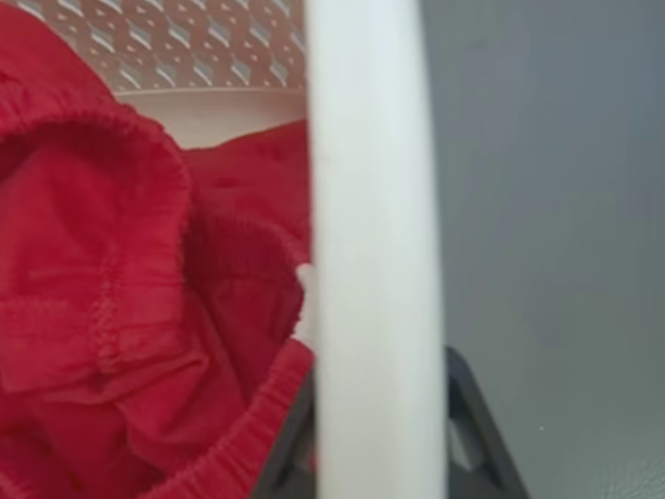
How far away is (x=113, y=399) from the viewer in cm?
14.5

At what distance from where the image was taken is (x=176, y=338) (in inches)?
5.65

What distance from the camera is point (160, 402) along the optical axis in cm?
14.5

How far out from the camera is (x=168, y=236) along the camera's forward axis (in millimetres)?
145

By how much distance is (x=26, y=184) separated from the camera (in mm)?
141
